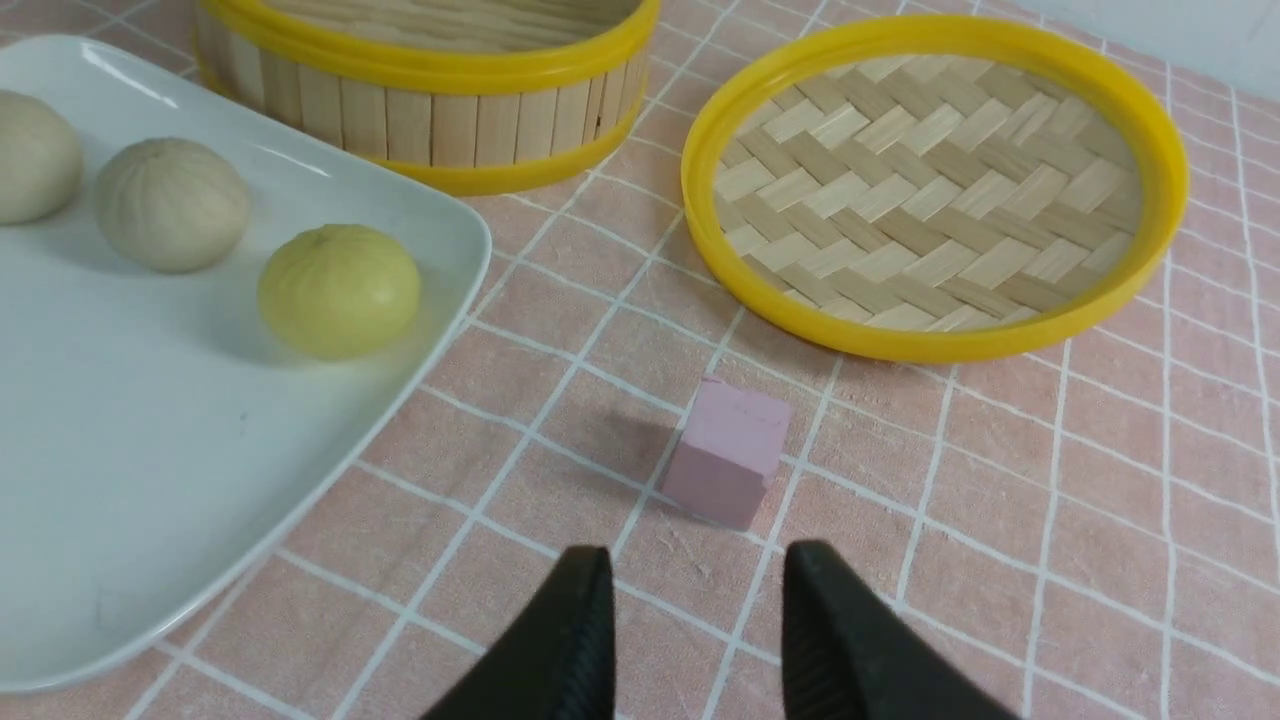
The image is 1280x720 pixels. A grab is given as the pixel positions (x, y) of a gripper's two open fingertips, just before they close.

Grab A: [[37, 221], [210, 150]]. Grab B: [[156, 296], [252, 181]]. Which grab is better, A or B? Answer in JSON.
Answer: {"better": "B", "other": "slips"}

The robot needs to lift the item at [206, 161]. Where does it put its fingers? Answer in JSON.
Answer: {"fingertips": [[66, 243], [283, 214]]}

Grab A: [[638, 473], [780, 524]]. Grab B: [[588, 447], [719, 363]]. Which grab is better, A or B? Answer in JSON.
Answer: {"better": "A", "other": "slips"}

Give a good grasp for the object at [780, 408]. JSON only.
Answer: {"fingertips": [[648, 438], [792, 492]]}

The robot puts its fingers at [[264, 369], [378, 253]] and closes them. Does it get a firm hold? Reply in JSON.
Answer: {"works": true}

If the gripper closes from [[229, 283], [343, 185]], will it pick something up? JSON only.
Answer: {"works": false, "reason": "misses"}

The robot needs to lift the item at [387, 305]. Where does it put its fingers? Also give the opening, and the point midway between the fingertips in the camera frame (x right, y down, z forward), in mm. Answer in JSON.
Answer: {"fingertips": [[211, 348], [442, 266]], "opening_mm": 90, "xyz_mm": [-120, -27, 337]}

